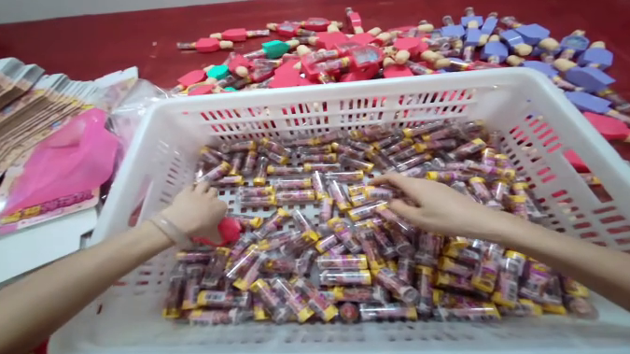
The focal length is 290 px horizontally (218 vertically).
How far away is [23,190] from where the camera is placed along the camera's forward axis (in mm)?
571

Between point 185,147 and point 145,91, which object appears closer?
point 185,147

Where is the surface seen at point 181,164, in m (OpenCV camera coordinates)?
(-0.244, -0.032, 0.525)

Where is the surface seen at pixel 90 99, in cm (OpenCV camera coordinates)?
(-57.9, -26.3, 68.5)

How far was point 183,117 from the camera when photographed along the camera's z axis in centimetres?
49.0

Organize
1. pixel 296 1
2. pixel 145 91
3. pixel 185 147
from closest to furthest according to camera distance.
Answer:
1. pixel 185 147
2. pixel 145 91
3. pixel 296 1

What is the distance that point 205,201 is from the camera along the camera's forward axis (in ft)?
1.329

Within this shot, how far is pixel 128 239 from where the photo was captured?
12.72 inches

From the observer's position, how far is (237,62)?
26.12 inches

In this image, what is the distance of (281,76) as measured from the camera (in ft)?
1.916

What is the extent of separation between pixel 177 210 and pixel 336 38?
538mm

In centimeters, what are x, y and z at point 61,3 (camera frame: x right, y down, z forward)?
(-104.2, -93.2, 99.3)

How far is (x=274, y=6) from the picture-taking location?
919 millimetres

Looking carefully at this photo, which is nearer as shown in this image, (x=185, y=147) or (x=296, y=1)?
(x=185, y=147)

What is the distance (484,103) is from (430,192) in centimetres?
29.3

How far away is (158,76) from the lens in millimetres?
763

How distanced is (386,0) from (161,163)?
3.265 feet

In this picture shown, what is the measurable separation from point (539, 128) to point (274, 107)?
40.0 centimetres

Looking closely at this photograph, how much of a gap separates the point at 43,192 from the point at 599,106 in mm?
1102

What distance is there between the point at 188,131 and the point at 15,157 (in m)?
0.468

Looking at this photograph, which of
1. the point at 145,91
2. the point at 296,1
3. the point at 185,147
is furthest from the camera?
the point at 296,1

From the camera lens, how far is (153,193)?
43.5 centimetres
